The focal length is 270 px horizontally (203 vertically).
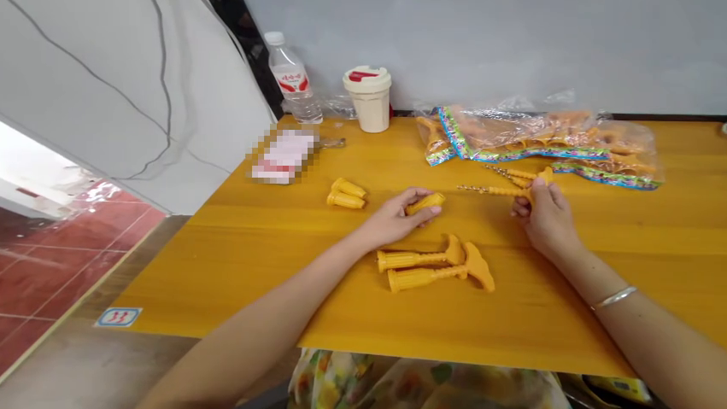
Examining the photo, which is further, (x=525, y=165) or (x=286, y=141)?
(x=286, y=141)

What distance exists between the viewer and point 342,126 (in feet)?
2.010

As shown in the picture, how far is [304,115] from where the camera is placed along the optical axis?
0.605 m

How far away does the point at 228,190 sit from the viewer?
49.7cm

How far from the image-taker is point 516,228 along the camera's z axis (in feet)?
1.226

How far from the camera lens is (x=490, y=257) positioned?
1.139ft

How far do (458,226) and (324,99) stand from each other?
48.4 centimetres

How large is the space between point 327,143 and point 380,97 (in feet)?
0.545

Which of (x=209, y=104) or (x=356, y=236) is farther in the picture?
(x=209, y=104)

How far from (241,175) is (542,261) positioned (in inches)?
20.41

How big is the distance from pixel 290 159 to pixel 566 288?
0.520 m

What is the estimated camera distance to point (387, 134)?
0.585 meters

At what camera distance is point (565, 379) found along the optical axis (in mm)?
665

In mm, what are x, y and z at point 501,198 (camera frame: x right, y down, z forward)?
(230, -14, 419)

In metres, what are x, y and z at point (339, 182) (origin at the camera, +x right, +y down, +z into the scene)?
(-0.035, -0.049, 0.444)

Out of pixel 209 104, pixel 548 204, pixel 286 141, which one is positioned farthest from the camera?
pixel 209 104

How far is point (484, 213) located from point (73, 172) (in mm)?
2330

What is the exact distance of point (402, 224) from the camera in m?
0.329

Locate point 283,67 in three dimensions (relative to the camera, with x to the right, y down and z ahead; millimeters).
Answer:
(-144, -335, 508)

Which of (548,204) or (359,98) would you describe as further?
(359,98)

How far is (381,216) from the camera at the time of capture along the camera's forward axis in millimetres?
330

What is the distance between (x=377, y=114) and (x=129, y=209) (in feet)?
6.361

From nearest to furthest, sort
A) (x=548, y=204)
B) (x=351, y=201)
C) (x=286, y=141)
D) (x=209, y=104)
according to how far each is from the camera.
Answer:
(x=548, y=204) < (x=351, y=201) < (x=286, y=141) < (x=209, y=104)
